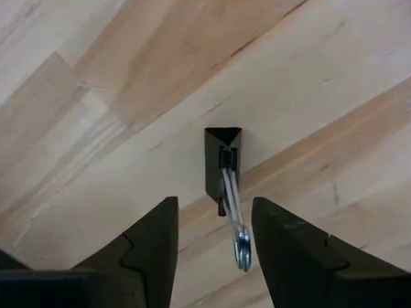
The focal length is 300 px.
Before grasping, in my camera's picture, do I need to go up or down to point straight at the small black binder clip at pixel <223, 163>?
up
I'd like the distance from the camera to the small black binder clip at pixel <223, 163>. Answer in metres.
0.095 m
